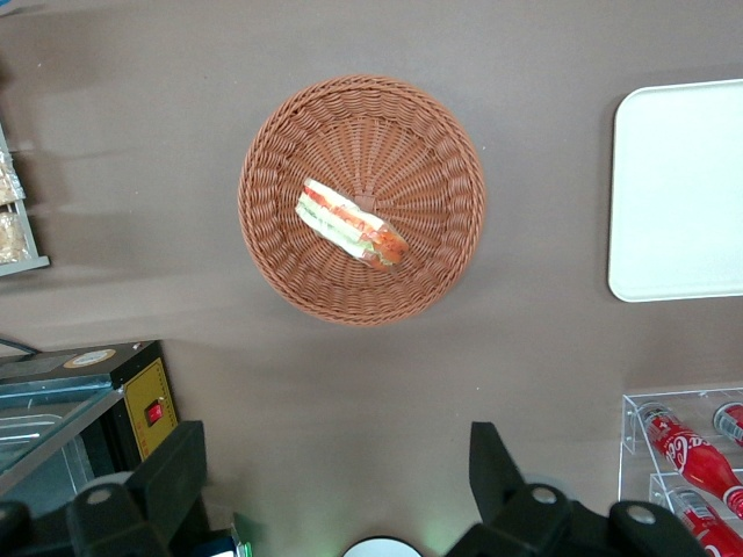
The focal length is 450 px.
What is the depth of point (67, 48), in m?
0.558
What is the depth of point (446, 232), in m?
0.569
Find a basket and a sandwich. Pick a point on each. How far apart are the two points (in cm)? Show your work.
Basket: at (290, 267), depth ≈ 58.1 cm
Sandwich: at (348, 223), depth ≈ 48.2 cm
Difference in the image plane ≈ 9.1 cm
Depth difference = 58.1 - 48.2 = 9.9 cm
Straight-line distance = sqrt(difference in the image plane^2 + depth difference^2) = sqrt(9.1^2 + 9.9^2) = 13.4 cm
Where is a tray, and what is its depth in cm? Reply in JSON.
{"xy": [685, 196], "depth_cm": 56.1}
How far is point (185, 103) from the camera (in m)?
0.567
